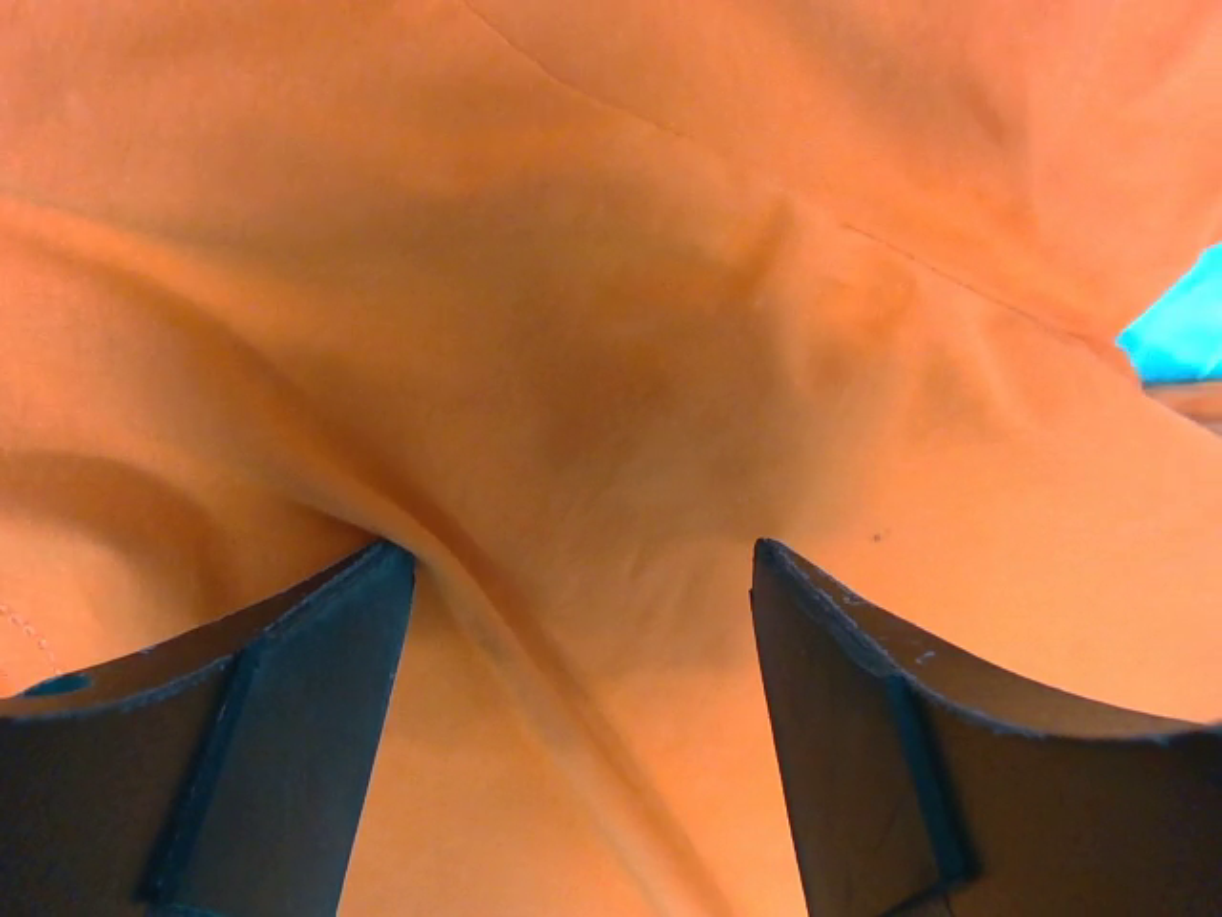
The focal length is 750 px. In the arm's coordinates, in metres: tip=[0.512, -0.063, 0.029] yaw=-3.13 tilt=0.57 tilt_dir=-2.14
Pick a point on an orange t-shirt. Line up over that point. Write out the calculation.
Orange t-shirt: pixel (569, 300)
Going straight down, the gripper lands at: (576, 548)
Offset right in the image ≈ 0.002 m
Offset up in the image ≈ 0.049 m
Image right, in the arm's axes = (cos(yaw), sin(yaw)) = (cos(-3.13), sin(-3.13)) = (-1.000, -0.012)
Image up, in the arm's axes = (-sin(yaw), cos(yaw)) = (0.012, -1.000)
Move = offset right × image right + offset up × image up = 0.002 × (-1.000, -0.012) + 0.049 × (0.012, -1.000) = (-0.001, -0.049) m
Goal = tip + move = (0.512, -0.063) + (-0.001, -0.049) = (0.511, -0.112) m
Distance to move = √((-0.001)² + (-0.049)²) = 0.049 m
Lined up already (within 0.02 m)? 0.049 ≥ 0.02, so no
